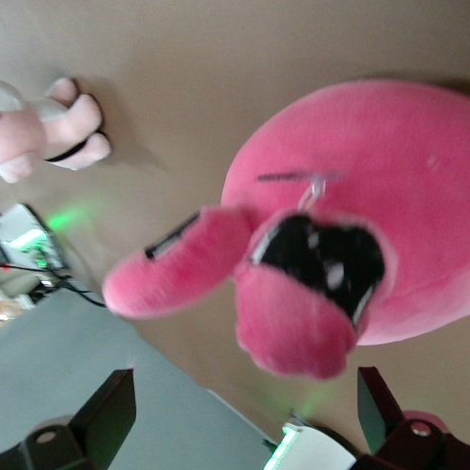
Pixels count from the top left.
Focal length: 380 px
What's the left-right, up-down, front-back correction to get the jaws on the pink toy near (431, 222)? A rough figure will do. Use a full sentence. To touch the pink toy near (431, 222), the robot must shift its gripper 8 cm right, 7 cm up and 0 cm forward.
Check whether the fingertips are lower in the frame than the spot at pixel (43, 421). No.
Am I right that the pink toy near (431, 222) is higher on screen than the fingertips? Yes.
